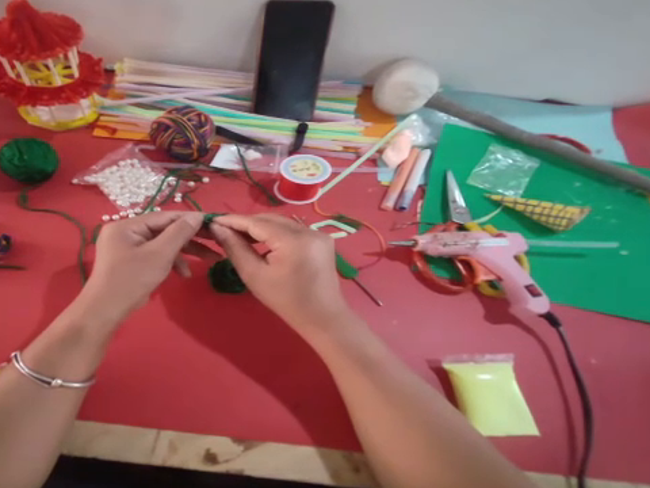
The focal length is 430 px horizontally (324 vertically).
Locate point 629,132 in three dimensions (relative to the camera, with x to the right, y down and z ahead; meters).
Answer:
(0.360, -0.183, 0.677)

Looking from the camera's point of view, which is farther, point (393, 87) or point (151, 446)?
point (393, 87)

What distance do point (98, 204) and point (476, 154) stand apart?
1.447ft

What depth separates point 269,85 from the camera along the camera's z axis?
51.0 cm

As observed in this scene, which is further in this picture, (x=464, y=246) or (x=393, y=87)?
(x=393, y=87)

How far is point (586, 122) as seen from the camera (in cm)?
67.4

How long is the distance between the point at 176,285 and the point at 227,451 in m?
0.185

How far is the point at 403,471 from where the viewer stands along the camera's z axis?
0.997ft

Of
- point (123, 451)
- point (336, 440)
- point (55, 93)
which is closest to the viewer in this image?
point (123, 451)

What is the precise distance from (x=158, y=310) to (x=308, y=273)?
0.512 ft

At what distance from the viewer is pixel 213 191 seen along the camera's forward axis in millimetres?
461

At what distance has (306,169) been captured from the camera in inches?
17.86

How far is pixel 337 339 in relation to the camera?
316 mm

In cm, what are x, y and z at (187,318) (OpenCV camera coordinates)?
(-12.2, 9.0, 36.6)

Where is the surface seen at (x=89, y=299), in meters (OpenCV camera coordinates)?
(-0.160, 0.051, 0.262)

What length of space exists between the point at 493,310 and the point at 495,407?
0.116 m

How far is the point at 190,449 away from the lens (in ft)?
1.012

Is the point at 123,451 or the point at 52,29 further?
the point at 52,29

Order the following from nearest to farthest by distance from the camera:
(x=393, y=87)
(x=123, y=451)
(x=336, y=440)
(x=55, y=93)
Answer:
(x=123, y=451)
(x=336, y=440)
(x=55, y=93)
(x=393, y=87)

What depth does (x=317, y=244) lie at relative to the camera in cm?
31.2

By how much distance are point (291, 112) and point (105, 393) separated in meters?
0.452

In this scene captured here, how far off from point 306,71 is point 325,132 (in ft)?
0.305

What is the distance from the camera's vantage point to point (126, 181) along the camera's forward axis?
42.7 cm
